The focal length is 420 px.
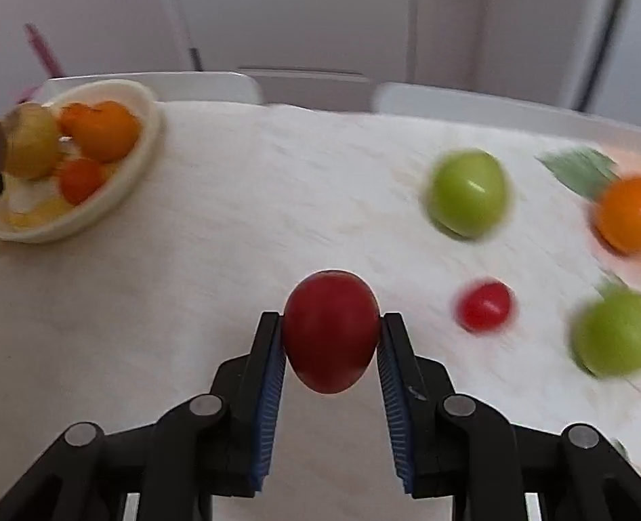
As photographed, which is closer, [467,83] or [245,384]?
[245,384]

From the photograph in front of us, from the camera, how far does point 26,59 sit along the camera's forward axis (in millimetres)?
689

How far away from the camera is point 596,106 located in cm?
32.3

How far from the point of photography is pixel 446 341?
8.93 inches

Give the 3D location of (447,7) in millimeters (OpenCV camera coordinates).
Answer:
(353, -694, 954)

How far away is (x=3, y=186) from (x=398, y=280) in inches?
9.15

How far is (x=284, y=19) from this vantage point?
1.11 metres

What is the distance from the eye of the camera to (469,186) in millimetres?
229

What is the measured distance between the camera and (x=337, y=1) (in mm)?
1023

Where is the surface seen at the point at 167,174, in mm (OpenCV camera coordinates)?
(-124, -67, 313)

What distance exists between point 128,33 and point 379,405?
1246mm

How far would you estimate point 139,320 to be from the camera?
247 mm

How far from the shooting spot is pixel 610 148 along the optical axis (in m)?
0.28

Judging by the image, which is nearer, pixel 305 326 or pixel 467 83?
pixel 305 326

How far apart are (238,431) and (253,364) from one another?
0.75 inches

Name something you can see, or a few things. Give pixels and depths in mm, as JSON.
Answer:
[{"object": "red tomato", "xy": [331, 339], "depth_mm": 102}]

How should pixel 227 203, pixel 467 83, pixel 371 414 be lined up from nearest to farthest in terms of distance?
1. pixel 371 414
2. pixel 227 203
3. pixel 467 83

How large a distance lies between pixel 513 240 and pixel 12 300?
37.4 cm
